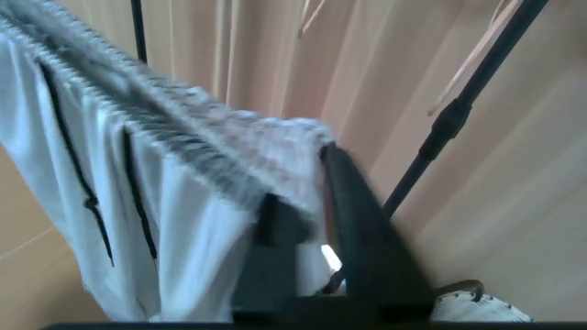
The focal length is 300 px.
Question: Can you tell how far the surface at (437, 29) is from the camera, in inches?
Answer: 20.8 inches

Question: Please verify whether the lens is less than 71 inches from the surface at (188, 65).
Answer: yes

Question: I'm wondering how far the surface at (437, 29) is from the surface at (559, 46). [inches]
Answer: 7.1 inches

Question: Does the camera see the surface at (527, 147) at a greater distance than the surface at (477, 215)?
Answer: no

Question: How far is the surface at (469, 27) from where the picture was taken, in inches?
Answer: 19.9 inches

